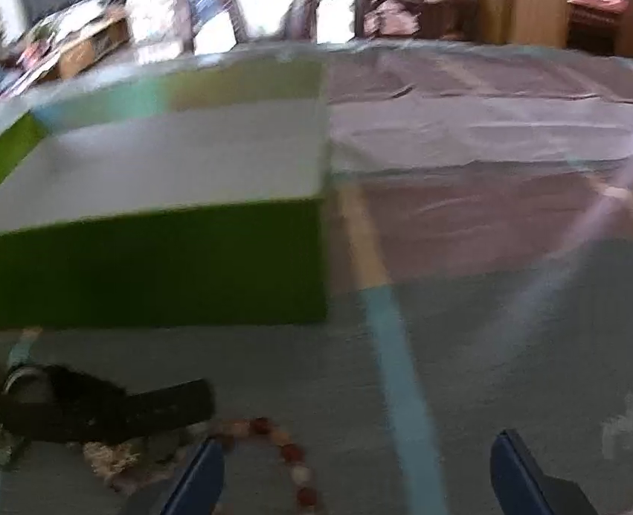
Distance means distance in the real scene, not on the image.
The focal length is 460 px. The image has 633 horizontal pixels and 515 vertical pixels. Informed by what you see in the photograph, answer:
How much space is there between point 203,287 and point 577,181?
0.985ft

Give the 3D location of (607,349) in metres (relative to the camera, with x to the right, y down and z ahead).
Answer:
(0.153, 0.044, 0.203)

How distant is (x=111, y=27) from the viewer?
3958 millimetres

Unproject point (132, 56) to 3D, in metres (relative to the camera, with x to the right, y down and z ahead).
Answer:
(-1.748, -1.927, 3.796)

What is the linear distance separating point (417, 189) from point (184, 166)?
0.185 metres

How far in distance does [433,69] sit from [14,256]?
51.0 cm

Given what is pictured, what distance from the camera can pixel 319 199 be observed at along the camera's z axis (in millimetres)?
182

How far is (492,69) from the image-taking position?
0.550m

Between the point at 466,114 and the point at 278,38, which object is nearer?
the point at 466,114

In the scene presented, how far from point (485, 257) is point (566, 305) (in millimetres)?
57

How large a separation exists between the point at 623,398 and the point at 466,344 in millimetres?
87

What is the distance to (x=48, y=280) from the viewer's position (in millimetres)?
212

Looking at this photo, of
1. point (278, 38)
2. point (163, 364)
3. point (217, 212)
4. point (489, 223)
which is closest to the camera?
point (217, 212)

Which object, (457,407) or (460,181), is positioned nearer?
(457,407)

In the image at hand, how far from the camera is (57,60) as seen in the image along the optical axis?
3118 mm

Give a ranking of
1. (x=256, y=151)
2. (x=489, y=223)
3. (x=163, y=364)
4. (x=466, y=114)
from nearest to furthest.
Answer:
(x=163, y=364) → (x=489, y=223) → (x=256, y=151) → (x=466, y=114)

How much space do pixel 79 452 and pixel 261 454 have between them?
0.089 metres

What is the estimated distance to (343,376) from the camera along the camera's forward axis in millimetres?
205

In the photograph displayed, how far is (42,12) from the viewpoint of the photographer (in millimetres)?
3245

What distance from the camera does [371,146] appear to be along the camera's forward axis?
374mm

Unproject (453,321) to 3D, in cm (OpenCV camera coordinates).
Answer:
(7.0, 3.2, 22.6)

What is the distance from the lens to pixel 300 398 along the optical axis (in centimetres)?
19.7

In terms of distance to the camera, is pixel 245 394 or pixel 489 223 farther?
pixel 489 223
